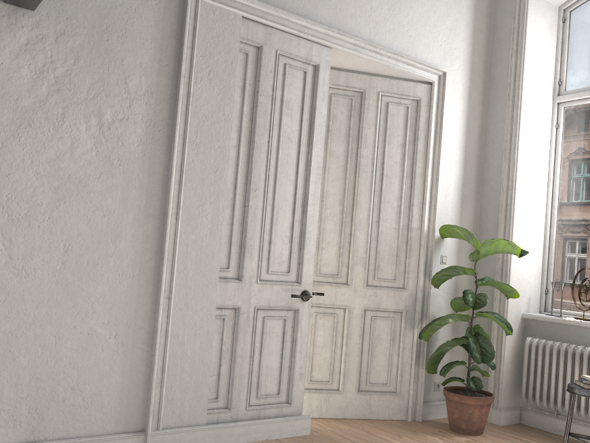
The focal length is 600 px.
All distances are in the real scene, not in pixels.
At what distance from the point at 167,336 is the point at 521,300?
313 cm

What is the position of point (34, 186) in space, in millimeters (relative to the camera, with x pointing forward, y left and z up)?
(3250, 1402, 190)

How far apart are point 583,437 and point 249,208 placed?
9.55 feet

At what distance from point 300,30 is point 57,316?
250 centimetres

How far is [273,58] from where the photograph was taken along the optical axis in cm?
417

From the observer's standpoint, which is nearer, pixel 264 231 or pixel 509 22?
pixel 264 231

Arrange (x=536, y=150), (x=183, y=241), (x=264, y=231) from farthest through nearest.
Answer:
(x=536, y=150) > (x=264, y=231) > (x=183, y=241)

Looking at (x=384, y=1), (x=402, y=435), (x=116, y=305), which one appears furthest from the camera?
(x=384, y=1)

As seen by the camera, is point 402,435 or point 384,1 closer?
point 402,435

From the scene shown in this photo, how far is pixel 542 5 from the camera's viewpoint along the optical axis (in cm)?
537

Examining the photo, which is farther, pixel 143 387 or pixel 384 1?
pixel 384 1

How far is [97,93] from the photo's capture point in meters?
3.45

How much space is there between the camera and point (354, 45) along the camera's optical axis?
4.56 meters

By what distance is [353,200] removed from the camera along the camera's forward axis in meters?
4.91

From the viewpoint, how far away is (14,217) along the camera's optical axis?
3.19 meters

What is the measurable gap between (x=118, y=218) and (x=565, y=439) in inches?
130

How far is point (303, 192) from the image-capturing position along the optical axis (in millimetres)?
4339

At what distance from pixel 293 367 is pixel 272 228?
1.00m

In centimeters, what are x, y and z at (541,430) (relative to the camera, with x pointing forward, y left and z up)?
(495, -204, -173)

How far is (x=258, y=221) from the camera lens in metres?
4.09

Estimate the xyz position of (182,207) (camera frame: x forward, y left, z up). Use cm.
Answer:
(374, 70, 9)

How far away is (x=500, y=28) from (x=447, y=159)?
1345mm

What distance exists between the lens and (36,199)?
3254 millimetres
